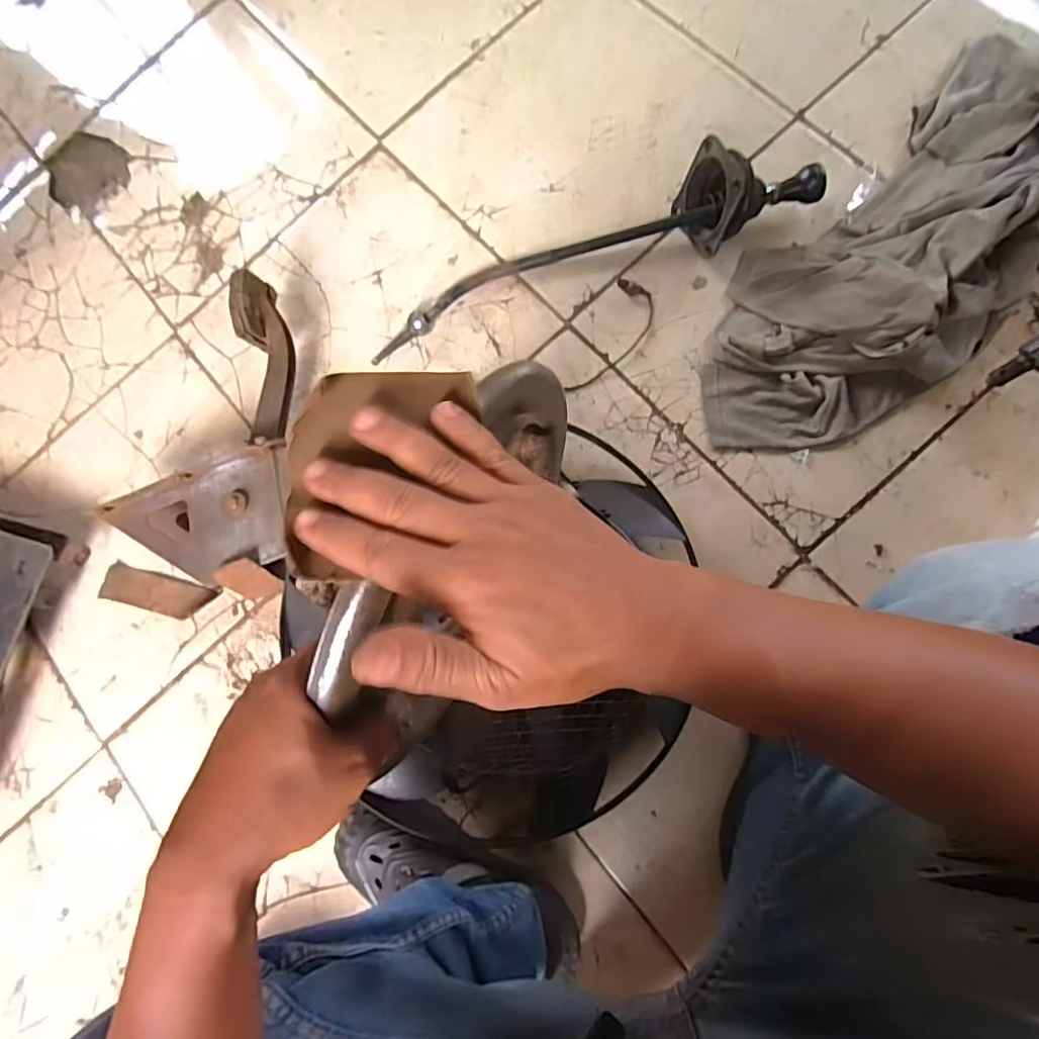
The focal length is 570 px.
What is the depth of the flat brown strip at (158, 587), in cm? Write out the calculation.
Edges: (105, 573), (210, 602)
True size: about 14.7 cm
Size in the image = sqrt((210 - 105)^2 + (602 - 573)^2) = 109 px
Depth = focal length * true size / size in the image = 570 * 14.7 / 109 = 76.9 cm
